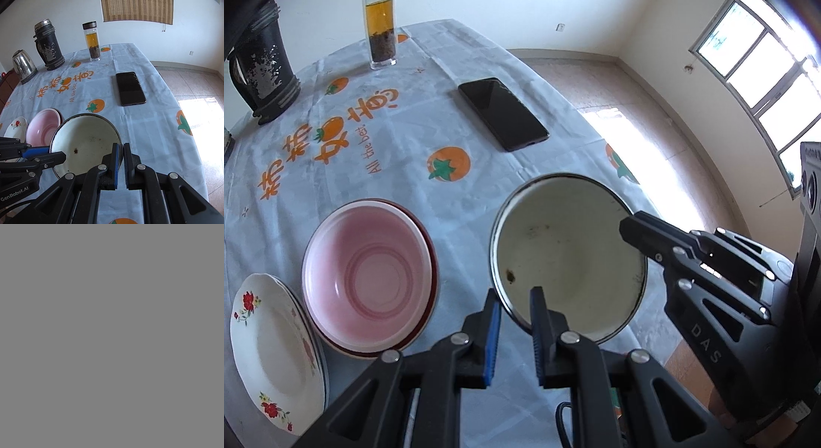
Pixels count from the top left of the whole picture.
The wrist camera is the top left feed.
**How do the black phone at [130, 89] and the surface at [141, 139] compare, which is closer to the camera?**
The closer one is the surface at [141, 139].

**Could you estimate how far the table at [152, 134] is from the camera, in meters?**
Roughly 0.240 m.

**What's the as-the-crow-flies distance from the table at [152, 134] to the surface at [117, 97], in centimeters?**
About 15.6 cm, straight-line.

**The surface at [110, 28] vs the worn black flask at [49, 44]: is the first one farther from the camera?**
Yes.

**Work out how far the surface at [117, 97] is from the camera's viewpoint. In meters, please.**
0.327 m or so.

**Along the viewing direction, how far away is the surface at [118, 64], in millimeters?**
Somewhere near 450 mm.

